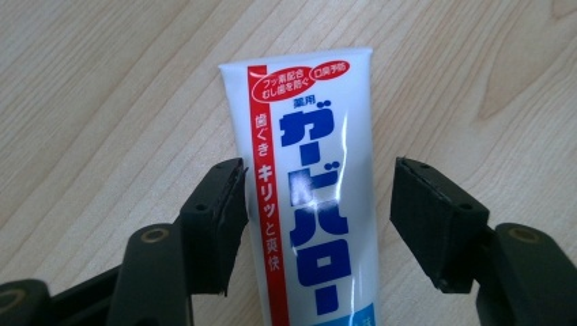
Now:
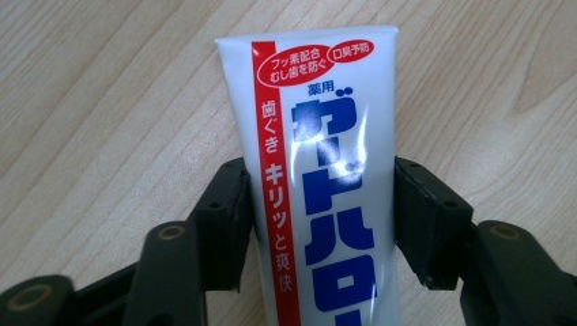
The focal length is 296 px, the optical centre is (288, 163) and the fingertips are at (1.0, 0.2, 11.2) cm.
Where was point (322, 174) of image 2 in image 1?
[304, 172]
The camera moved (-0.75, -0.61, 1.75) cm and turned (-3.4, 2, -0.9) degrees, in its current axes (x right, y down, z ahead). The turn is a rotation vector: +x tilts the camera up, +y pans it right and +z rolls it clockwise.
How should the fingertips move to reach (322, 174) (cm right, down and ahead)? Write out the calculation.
Match in image 1: (304, 172)
Lens distortion: small
Without the rotation = (304, 172) rotated by (3.4, -2, 0.9) degrees = (294, 155)
Parallax in x = 294 - 322 = -28 px
Pixels from centre = 294 - 288 = 6 px
Depth = (focal length * move right - pixels from centre * move ahead) / parallax = (296 * (-0.75) - 6 * 1.75) / (-28) = (-222 - 10.5) / (-28) = -232.5 / (-28) = 8.3 cm
Right of the camera = (x - centre x) * depth / focal length = (322 - 288) * 8.3 / 296 = 1.0 cm
Down from the camera = (y - centre y) * depth / focal length = (174 - 163) * 8.3 / 296 = 0.3 cm
From the fingertips = (right, down, depth) - fingertips = (1.0, 0.3, 8.3) - (1.0, 0.2, 11.2) = (0.0, 0.1, -2.9) cm
Between the fingers? maybe
